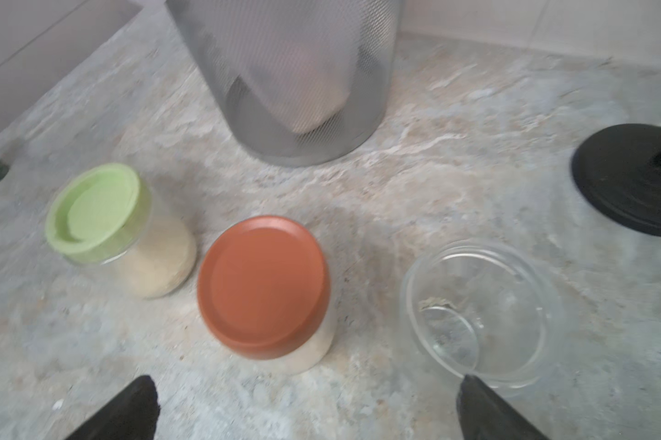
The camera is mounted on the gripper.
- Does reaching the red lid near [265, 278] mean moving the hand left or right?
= left
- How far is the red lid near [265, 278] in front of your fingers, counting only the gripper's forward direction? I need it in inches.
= 3.5
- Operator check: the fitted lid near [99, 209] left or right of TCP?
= left
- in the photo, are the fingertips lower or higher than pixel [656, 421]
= Higher
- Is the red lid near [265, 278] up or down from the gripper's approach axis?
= down
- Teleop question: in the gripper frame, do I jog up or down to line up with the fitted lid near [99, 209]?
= down
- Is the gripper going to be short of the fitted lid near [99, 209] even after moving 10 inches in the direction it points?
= No
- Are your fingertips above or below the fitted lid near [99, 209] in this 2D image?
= Below
